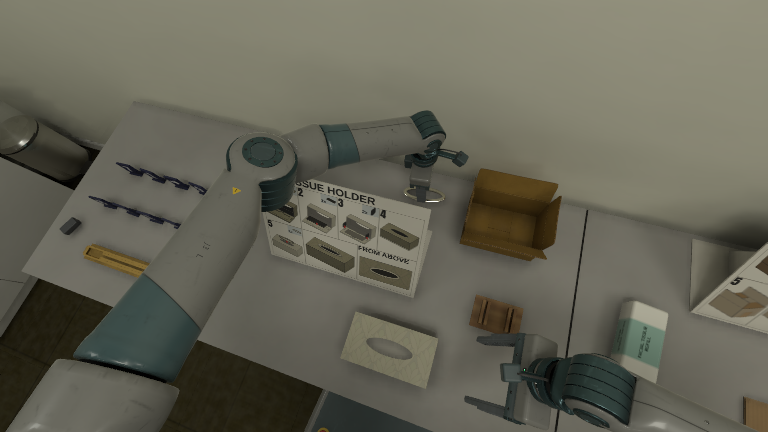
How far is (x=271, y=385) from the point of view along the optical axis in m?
1.583

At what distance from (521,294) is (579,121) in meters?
0.439

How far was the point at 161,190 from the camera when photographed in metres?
1.110

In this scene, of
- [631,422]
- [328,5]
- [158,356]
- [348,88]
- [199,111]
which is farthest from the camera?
[199,111]

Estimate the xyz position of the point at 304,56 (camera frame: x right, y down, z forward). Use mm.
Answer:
(-176, -353, 769)

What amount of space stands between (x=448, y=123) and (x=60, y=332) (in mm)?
2194

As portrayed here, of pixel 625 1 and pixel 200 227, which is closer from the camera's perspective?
pixel 200 227

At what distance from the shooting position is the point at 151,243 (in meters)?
1.047

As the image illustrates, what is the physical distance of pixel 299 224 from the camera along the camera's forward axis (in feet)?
2.860

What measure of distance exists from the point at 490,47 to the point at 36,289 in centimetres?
251.2

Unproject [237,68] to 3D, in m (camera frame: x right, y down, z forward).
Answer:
(-0.377, -0.380, 0.894)

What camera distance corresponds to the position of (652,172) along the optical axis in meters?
0.760

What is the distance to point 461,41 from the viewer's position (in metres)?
0.604

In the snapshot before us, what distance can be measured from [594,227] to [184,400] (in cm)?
182.0

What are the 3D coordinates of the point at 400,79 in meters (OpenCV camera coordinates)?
(0.035, -0.291, 0.740)

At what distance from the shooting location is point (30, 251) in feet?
5.886

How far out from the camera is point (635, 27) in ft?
1.610

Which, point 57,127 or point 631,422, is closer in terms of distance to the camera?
point 631,422

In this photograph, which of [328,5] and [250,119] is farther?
[250,119]

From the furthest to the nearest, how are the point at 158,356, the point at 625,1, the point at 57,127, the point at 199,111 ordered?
the point at 57,127
the point at 199,111
the point at 625,1
the point at 158,356

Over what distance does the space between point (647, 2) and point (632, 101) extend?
0.191 metres

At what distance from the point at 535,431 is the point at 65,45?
1.693 m

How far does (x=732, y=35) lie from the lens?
0.461m
